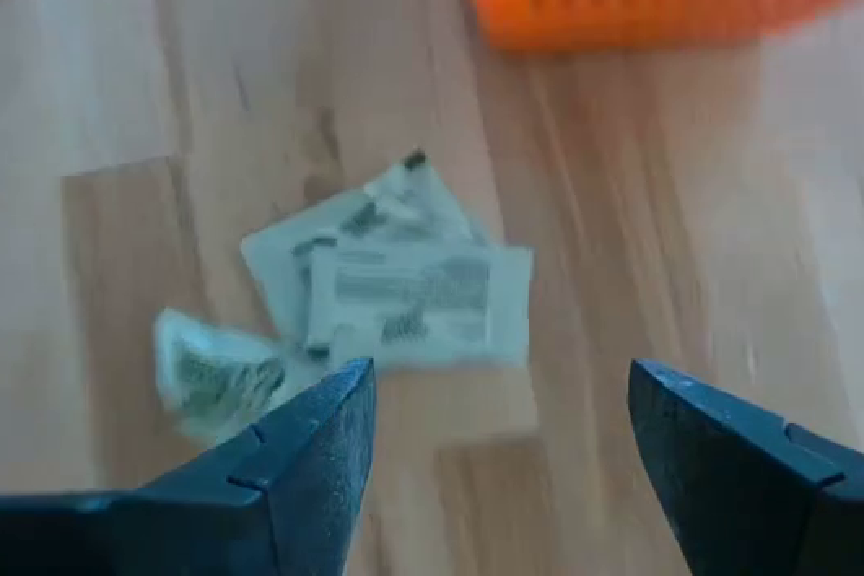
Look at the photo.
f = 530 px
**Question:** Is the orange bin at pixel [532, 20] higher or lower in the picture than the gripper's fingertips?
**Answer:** Higher

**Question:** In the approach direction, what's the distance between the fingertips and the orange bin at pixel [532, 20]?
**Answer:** 5 centimetres

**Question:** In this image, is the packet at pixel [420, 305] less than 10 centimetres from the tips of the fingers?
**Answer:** Yes

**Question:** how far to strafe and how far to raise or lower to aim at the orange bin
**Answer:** Right 1 centimetre, then up 7 centimetres

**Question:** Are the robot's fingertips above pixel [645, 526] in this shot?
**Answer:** Yes

